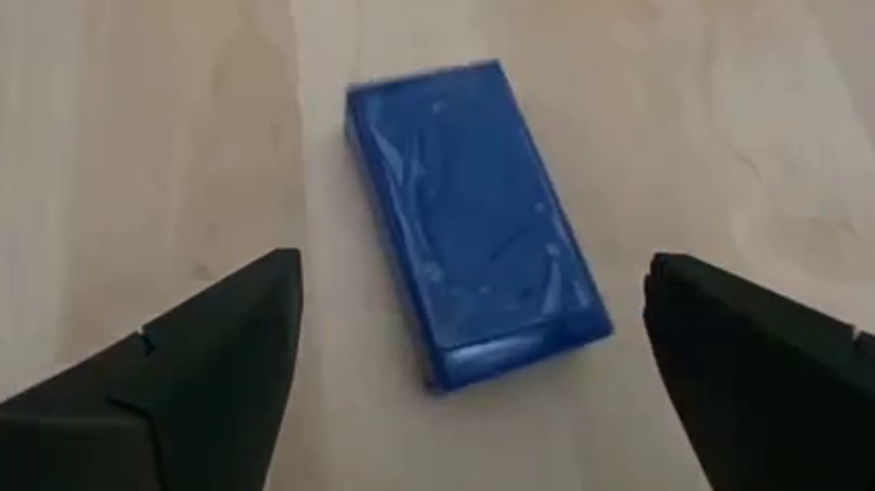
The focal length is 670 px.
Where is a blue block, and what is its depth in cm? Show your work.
Position in the image: (475, 219)
Edges: (430, 73), (523, 366)
Size in pixels = sqrt((523 - 430)**2 + (366 - 73)**2) = 307 px
Real size ~ 6.2 cm
Distance from the camera = focal length * real size / size in pixels = 670 * 6.2 / 307 = 13.5 cm
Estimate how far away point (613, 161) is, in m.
0.158
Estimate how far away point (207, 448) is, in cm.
7.0
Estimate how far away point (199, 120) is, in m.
0.149
